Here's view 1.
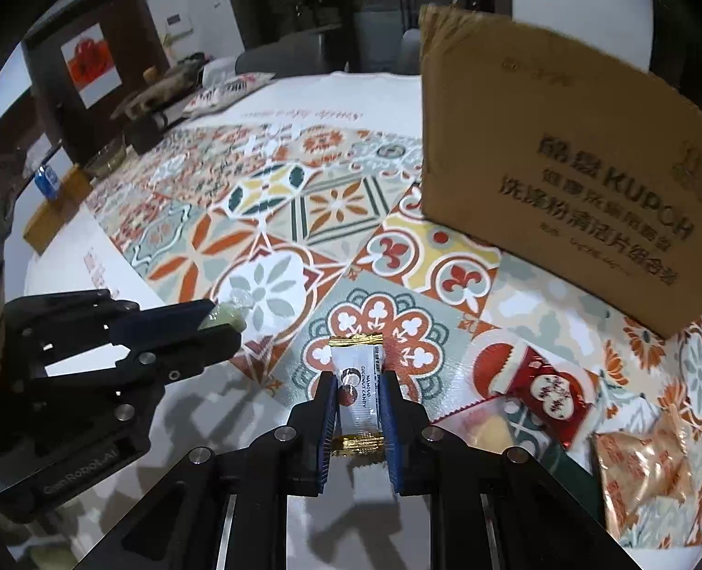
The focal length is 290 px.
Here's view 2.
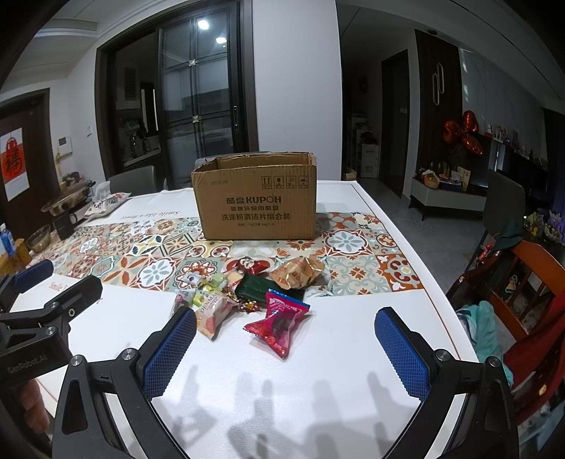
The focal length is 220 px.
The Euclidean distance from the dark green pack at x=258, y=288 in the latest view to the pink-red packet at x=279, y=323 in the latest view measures seventy millimetres.
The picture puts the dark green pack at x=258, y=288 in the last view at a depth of two hundred ninety-six millimetres.
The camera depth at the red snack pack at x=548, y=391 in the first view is one hundred seven millimetres.
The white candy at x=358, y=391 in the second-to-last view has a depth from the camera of one hundred fourteen millimetres.
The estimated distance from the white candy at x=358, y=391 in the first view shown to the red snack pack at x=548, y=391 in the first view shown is ninety-three millimetres.
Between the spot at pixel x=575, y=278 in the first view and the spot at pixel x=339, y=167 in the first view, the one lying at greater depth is the spot at pixel x=339, y=167 in the first view.
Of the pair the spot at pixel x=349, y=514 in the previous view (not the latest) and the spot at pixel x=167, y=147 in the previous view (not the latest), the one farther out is the spot at pixel x=167, y=147 in the previous view (not the latest).
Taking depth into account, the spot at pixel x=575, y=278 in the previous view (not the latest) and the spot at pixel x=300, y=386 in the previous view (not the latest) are one hundred ninety-three millimetres apart.
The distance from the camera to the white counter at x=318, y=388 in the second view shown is one hundred ninety-two millimetres.
